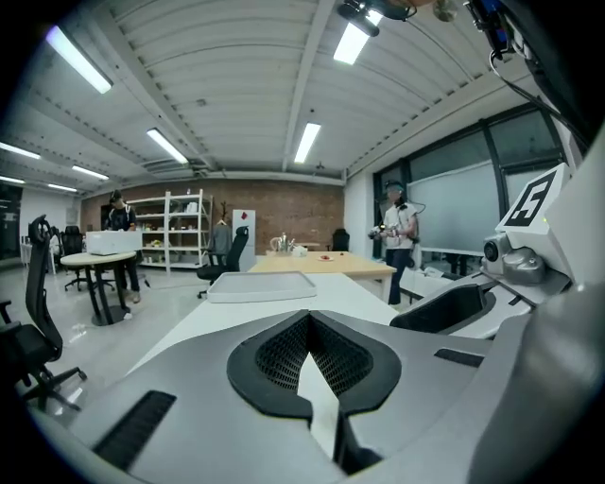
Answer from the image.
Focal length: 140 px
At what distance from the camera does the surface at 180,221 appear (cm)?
307.6cm
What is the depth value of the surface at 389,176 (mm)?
2847mm
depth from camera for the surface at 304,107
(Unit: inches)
64.9in
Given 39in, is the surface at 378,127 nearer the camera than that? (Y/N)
N
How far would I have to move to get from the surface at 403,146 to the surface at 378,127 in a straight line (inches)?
22.2in
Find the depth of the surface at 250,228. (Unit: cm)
312.3cm
